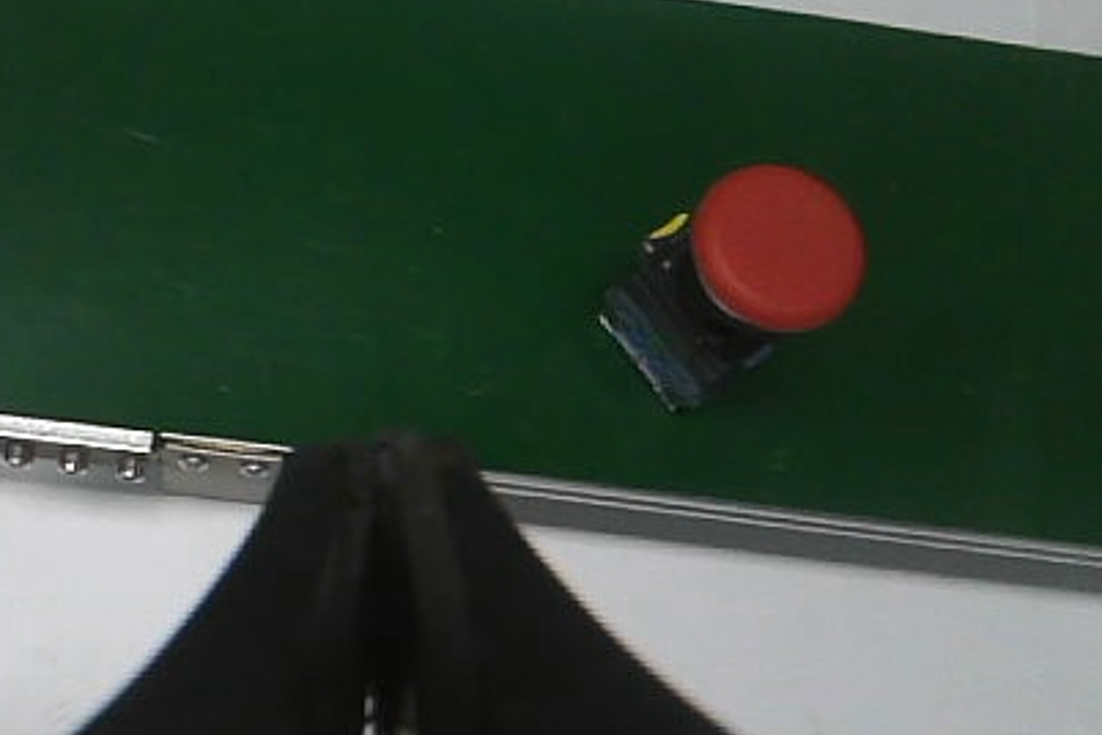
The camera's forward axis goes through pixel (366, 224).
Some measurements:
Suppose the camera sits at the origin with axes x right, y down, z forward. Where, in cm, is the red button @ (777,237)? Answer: (9.2, 0.3, 30.3)
